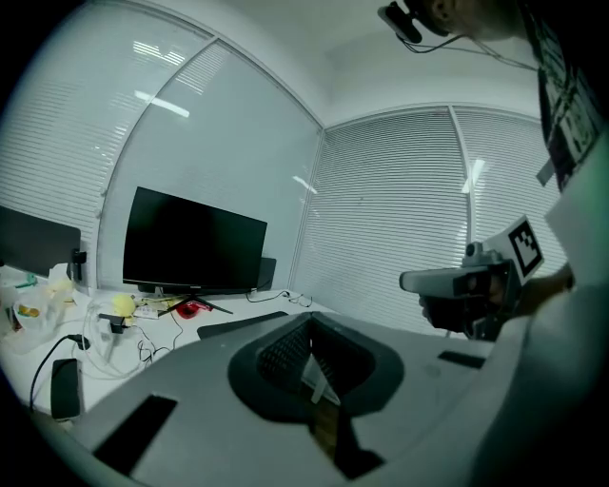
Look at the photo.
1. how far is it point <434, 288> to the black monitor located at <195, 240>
The distance is about 73.4 centimeters.
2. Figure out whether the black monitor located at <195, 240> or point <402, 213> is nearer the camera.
The black monitor located at <195, 240>, I think.
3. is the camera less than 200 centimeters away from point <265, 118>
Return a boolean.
True
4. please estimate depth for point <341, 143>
I'd say 118.8 centimeters.
